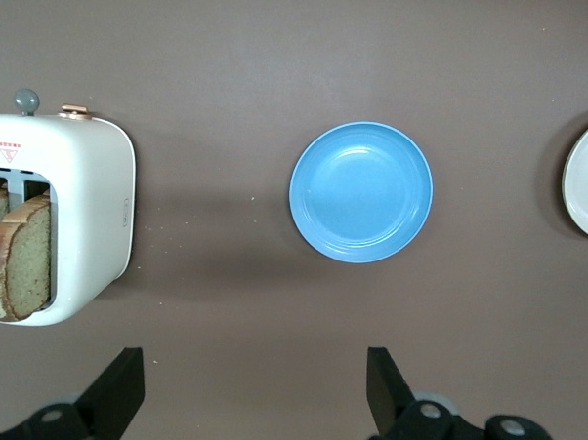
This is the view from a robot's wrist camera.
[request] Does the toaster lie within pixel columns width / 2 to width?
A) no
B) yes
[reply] A
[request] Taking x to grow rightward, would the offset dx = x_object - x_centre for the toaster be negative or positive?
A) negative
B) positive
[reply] A
